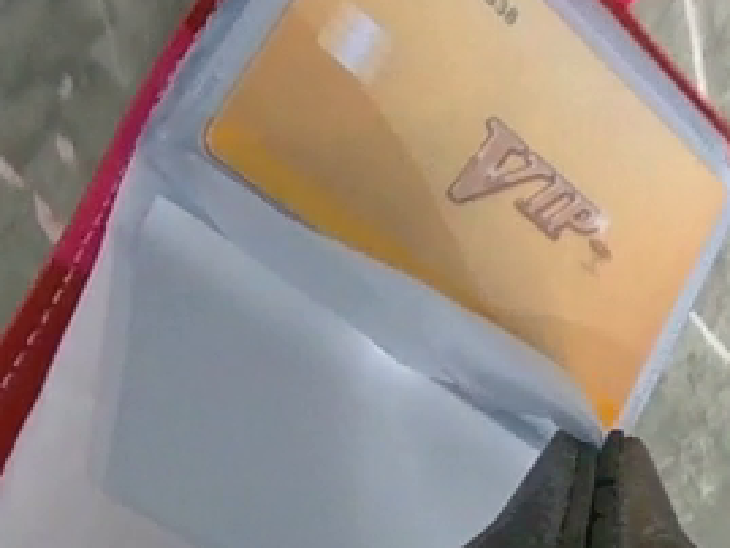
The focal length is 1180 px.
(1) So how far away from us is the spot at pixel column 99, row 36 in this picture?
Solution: The depth is 19.1 cm.
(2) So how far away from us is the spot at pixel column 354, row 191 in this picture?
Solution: The depth is 17.7 cm.
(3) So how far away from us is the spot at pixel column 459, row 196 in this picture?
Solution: The depth is 18.4 cm.
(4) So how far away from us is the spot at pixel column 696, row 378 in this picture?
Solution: The depth is 24.9 cm.
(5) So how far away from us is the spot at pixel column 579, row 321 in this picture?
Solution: The depth is 19.4 cm.
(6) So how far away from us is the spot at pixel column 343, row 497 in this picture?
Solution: The depth is 17.8 cm.
